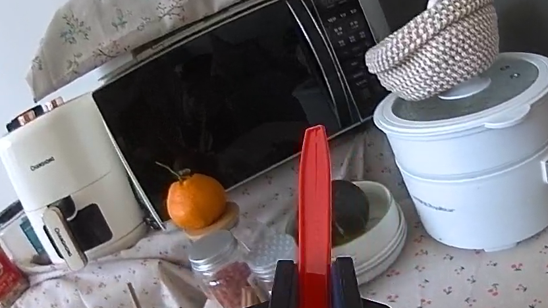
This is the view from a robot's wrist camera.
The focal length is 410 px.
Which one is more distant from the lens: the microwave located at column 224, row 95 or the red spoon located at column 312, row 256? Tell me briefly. Looks like the microwave.
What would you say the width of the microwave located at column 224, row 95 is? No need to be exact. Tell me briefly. Approximately 258 mm.
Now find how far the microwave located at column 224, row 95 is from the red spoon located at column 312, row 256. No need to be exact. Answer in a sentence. I get 522 mm.
